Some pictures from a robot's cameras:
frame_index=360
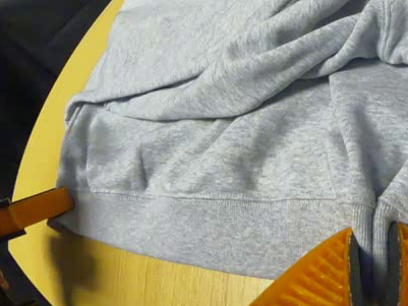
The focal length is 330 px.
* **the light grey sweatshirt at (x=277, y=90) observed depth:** 7.7 inches
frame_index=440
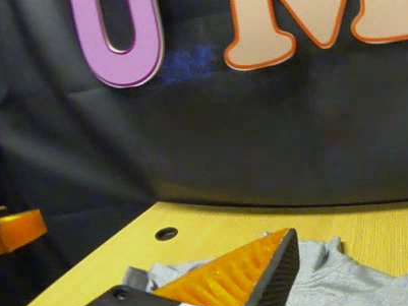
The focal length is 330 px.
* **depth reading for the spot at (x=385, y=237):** 18.1 inches
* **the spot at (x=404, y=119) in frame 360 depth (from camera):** 5.7 inches
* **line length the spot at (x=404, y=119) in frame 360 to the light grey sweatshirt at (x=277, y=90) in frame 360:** 3.2 inches
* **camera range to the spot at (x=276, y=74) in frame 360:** 7.5 inches
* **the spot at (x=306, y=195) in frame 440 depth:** 22.7 inches
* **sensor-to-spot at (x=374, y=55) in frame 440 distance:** 16.3 inches
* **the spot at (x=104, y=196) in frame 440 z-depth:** 32.5 inches
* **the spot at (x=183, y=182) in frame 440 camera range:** 27.4 inches
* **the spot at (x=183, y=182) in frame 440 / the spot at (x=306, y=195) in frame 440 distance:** 10.2 inches
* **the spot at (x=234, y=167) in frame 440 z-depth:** 24.4 inches
